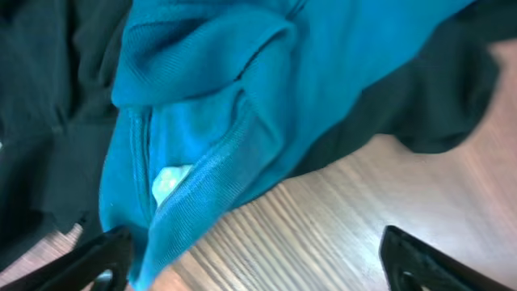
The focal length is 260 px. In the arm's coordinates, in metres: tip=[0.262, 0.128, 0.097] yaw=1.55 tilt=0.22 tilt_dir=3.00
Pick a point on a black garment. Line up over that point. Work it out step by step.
Black garment: at (424, 105)
Where the gripper would land: (253, 156)
Gap right in the picture ≈ 0.108 m
Gap up in the picture ≈ 0.042 m
Picture right, in the arm's axes = (cos(yaw), sin(yaw)) = (cos(1.55), sin(1.55)) = (0.021, 1.000)
Picture up, in the arm's axes = (-sin(yaw), cos(yaw)) = (-1.000, 0.021)
Move = gap right × picture right + gap up × picture up = 0.108 × (0.021, 1.000) + 0.042 × (-1.000, 0.021) = (-0.040, 0.109) m
Goal = tip + move = (0.262, 0.128) + (-0.040, 0.109) = (0.222, 0.237) m
Length of the move = √((-0.040)² + 0.109²) = 0.116 m
Lined up before the move (within 0.02 m)? 0.116 ≥ 0.02, so no
